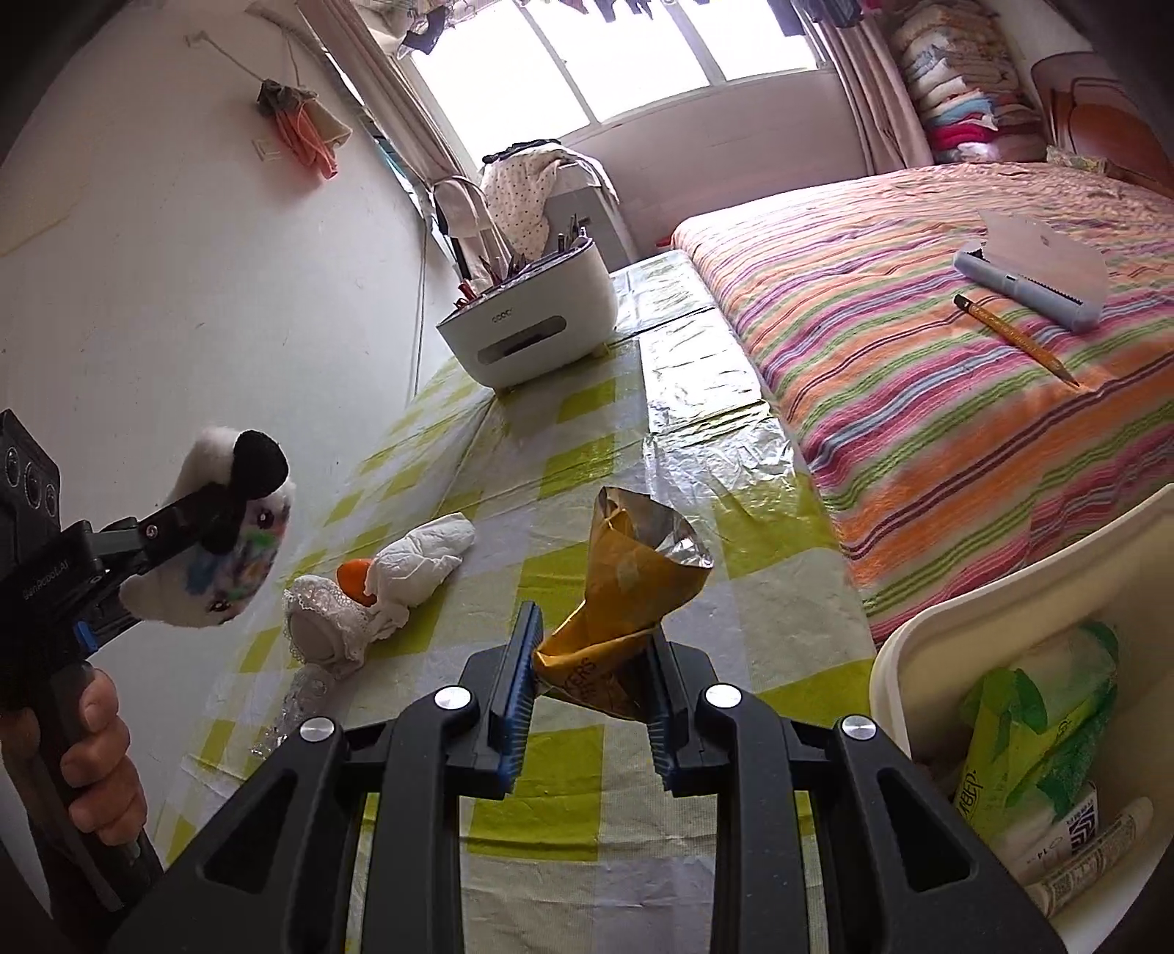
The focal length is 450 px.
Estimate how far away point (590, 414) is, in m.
0.384
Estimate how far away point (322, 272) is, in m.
0.883
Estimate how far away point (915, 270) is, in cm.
31.2
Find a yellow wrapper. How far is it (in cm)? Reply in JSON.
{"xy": [650, 564], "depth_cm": 9.1}
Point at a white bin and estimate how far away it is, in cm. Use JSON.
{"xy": [907, 677], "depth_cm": 11.5}
